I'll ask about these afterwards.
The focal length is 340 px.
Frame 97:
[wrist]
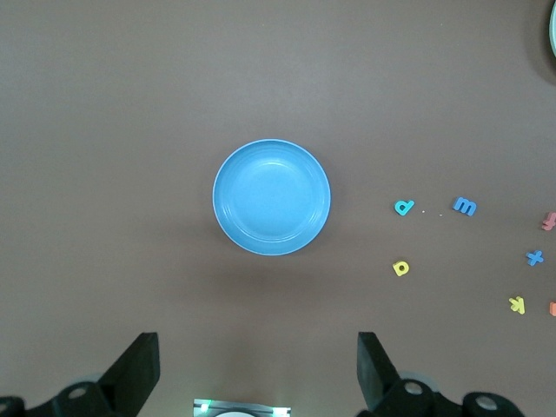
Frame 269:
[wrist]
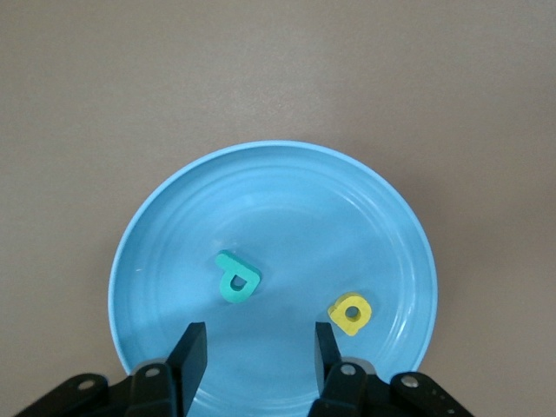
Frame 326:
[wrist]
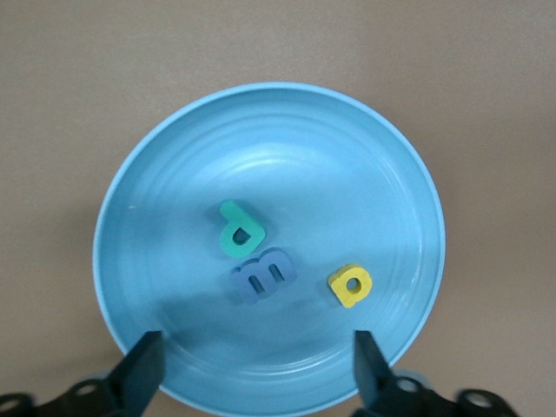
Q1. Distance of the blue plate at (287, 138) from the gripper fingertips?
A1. approx. 10.9cm

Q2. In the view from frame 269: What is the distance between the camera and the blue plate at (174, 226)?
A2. approx. 20.7cm

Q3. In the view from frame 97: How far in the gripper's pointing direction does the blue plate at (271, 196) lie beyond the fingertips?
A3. approx. 42.4cm

